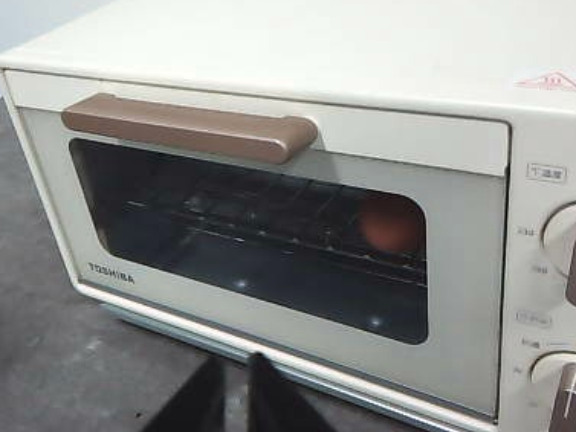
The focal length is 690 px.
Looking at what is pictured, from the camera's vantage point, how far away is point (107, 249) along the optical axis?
1.498ft

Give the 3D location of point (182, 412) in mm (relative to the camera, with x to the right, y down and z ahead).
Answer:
(-15, 28, 97)

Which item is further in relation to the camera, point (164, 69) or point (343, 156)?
point (164, 69)

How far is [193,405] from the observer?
99 millimetres

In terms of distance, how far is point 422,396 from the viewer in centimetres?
36.6

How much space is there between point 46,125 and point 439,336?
0.26 m

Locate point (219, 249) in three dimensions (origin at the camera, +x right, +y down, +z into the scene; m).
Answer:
(-0.052, 0.026, 0.523)

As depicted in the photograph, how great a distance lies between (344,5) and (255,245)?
18.8 cm

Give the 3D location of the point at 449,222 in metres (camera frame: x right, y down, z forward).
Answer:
(0.068, 0.003, 0.297)

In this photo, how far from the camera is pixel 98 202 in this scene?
1.457ft

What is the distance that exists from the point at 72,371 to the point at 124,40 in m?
0.23

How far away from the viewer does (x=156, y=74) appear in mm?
335

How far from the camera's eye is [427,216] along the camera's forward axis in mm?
301

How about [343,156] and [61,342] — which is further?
[61,342]

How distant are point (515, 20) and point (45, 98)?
253mm

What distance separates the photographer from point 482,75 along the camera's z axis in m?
0.28

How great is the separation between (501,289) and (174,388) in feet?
0.74

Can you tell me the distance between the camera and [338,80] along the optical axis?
29.5cm

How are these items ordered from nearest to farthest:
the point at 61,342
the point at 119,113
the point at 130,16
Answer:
the point at 119,113 → the point at 130,16 → the point at 61,342

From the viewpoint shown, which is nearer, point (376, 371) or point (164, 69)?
point (164, 69)

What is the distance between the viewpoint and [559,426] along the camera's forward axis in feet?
0.97

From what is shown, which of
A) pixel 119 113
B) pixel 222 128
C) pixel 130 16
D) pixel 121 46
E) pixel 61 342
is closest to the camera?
pixel 222 128

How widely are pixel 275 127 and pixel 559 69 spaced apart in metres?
0.11
